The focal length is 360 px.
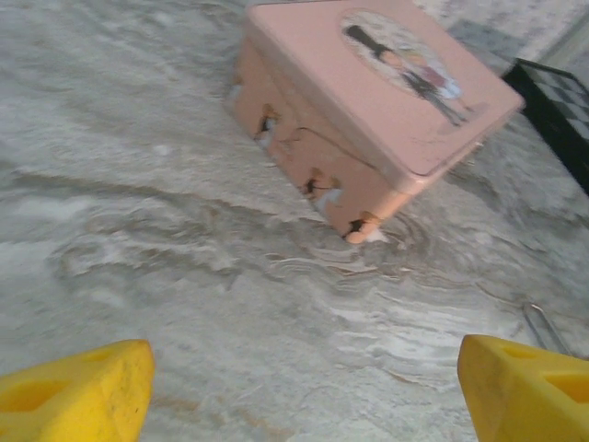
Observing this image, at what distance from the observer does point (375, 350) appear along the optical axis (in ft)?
0.800

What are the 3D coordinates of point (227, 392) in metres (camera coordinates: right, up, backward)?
(-0.039, -0.093, -0.195)

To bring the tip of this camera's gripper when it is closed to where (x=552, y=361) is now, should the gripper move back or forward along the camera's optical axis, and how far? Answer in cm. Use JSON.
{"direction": "back", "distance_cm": 2.0}

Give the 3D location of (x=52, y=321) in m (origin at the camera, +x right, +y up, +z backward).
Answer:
(-0.125, -0.051, -0.181)

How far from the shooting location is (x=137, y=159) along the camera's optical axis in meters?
0.251

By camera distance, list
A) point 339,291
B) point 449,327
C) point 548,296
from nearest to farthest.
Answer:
1. point 339,291
2. point 449,327
3. point 548,296

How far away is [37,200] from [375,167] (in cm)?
20.5

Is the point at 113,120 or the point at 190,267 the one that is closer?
the point at 190,267

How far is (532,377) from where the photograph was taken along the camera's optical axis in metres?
0.067

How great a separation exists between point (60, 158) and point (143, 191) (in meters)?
0.054

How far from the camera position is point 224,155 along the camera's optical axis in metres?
0.285

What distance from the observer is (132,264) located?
21.1cm

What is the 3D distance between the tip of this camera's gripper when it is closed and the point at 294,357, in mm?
135

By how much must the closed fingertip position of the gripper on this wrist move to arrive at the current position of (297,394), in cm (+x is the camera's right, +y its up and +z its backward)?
(-0.2, -6.5, -11.6)

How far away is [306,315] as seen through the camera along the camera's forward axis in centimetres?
23.8

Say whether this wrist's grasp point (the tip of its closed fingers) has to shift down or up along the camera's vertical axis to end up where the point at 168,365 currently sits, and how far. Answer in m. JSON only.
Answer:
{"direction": "down", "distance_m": 0.041}

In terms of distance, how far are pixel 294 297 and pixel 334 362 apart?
0.048 meters

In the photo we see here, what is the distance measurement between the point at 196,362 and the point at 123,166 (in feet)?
0.457

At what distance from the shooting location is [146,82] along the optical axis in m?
0.294

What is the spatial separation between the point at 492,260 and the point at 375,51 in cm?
22.2

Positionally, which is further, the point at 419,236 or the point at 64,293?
the point at 419,236

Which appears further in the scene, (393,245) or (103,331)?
(393,245)

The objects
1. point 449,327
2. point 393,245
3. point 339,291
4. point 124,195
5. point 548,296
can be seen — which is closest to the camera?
point 124,195

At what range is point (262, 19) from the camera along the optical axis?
0.818ft

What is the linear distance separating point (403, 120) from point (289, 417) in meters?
0.202

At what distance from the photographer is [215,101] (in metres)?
0.314

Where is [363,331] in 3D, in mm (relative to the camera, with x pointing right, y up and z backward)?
(45, -75, -248)
